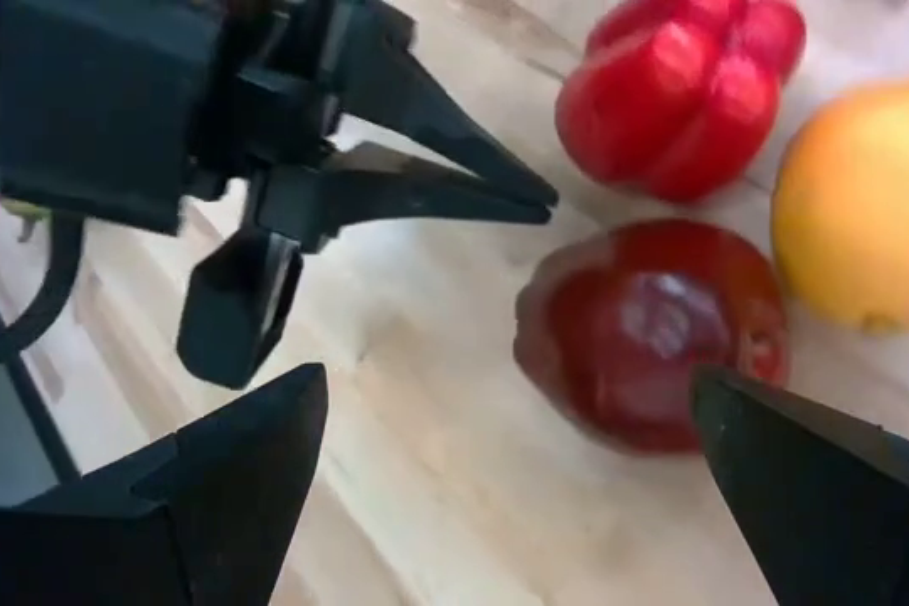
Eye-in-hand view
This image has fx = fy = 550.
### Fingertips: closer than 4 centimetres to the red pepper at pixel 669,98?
No

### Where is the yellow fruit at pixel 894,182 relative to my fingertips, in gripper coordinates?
10.0 centimetres right, 3.4 centimetres up and 4.8 centimetres forward

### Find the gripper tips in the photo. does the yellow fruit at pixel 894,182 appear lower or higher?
Higher

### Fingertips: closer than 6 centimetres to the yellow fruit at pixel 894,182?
No

